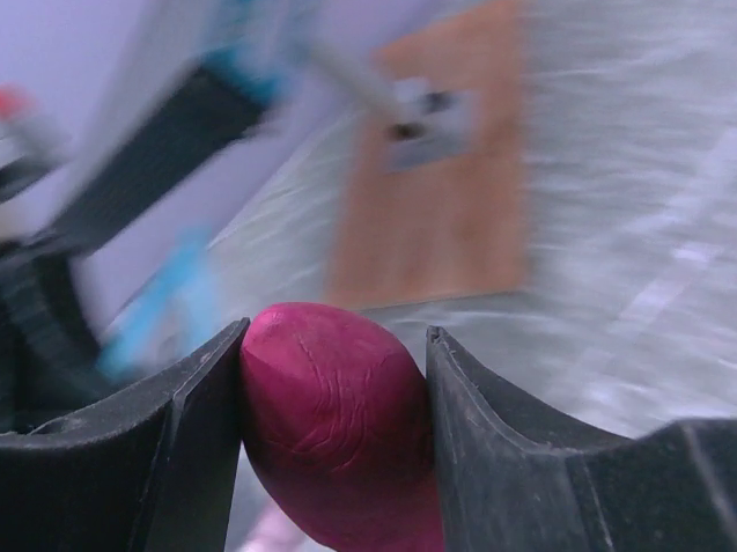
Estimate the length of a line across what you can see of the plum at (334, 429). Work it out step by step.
Physical size ~ 4.6 cm
Edges: (244, 439), (431, 420)
Apparent size = sqrt((431 - 244)**2 + (439 - 420)**2) = 188 px
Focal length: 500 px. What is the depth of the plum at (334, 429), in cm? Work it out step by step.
Distance from the camera = focal length * physical size / apparent size = 500 * 4.6 / 188 = 12.2 cm
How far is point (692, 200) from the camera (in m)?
0.401
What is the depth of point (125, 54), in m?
0.617
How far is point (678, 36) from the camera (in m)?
0.487
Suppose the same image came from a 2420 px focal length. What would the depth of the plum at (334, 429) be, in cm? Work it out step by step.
Distance from the camera = focal length * physical size / apparent size = 2420 * 4.6 / 188 = 59.2 cm
